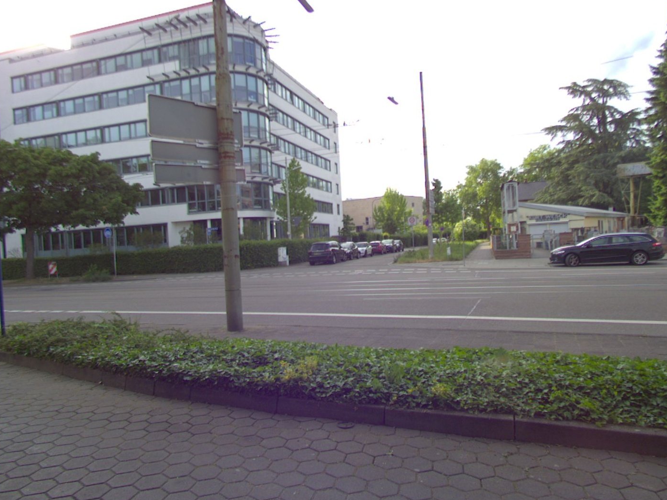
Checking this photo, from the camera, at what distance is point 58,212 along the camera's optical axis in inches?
1210

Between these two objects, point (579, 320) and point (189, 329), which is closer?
point (579, 320)

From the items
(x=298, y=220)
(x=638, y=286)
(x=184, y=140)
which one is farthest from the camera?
(x=298, y=220)

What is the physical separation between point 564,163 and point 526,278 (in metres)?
65.9

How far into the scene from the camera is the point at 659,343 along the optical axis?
6.75 m

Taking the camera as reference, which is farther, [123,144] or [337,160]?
[337,160]

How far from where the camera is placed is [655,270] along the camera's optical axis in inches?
739

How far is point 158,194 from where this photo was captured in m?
47.0

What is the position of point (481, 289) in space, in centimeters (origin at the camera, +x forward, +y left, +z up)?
(1485, -460, -118)

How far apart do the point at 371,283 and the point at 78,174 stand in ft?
70.9

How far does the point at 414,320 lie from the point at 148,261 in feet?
90.0

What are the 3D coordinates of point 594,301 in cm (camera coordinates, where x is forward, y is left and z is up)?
(1128, -615, -118)

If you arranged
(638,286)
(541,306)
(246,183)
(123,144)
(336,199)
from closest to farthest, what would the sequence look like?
(246,183), (541,306), (638,286), (123,144), (336,199)

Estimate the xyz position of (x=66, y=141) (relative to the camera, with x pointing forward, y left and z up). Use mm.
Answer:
(45968, 25965, 10283)

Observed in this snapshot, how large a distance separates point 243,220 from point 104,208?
43.9 ft

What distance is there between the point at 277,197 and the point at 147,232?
51.7 ft

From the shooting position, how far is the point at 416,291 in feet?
49.5

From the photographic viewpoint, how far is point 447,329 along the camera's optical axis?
30.1 feet

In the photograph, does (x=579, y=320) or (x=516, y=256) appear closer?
(x=579, y=320)

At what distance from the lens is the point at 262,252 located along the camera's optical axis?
33004 millimetres

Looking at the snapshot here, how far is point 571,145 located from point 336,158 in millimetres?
37882

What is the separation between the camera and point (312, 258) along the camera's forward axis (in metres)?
33.7

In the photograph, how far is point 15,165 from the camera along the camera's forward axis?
29194 mm
